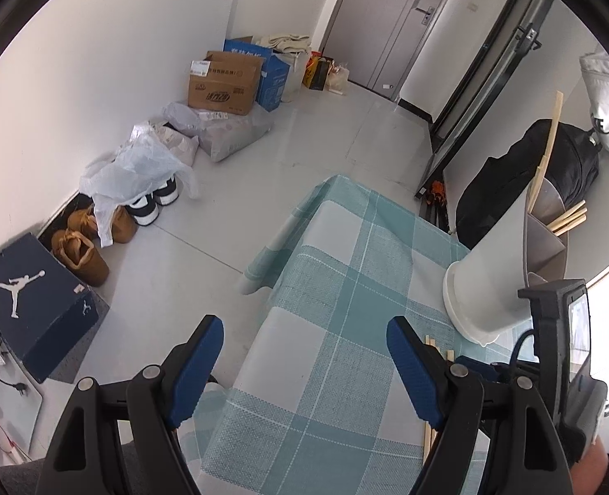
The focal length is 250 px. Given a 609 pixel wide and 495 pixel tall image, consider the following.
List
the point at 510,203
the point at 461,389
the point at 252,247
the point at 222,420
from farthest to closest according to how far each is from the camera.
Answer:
1. the point at 252,247
2. the point at 510,203
3. the point at 222,420
4. the point at 461,389

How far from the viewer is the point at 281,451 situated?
0.136 metres

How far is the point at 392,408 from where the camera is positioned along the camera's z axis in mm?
175

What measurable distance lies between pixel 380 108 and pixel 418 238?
1.878 metres

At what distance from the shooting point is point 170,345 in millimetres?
509

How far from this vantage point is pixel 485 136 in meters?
0.883

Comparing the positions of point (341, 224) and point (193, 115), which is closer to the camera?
point (341, 224)

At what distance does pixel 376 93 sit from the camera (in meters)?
2.025

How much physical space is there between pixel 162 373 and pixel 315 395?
135 millimetres

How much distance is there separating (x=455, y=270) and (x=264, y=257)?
0.983 feet

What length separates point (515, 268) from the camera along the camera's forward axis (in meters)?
0.165

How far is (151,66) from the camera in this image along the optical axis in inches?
22.79

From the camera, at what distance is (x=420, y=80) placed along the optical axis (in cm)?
175.8

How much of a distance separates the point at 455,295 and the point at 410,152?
143.8 cm

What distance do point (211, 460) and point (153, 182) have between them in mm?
682

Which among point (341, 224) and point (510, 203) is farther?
point (510, 203)

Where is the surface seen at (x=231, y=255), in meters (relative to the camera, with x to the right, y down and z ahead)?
(-0.205, 0.022, 0.692)

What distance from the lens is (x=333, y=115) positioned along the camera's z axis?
1.391m

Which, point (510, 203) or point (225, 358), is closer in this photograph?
point (510, 203)

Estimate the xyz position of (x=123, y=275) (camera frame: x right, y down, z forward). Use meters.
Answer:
(-0.489, 0.071, 0.554)

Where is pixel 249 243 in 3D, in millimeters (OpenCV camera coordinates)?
(-161, -11, 729)

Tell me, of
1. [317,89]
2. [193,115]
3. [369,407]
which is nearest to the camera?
[369,407]

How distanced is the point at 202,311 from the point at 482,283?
1.917 ft
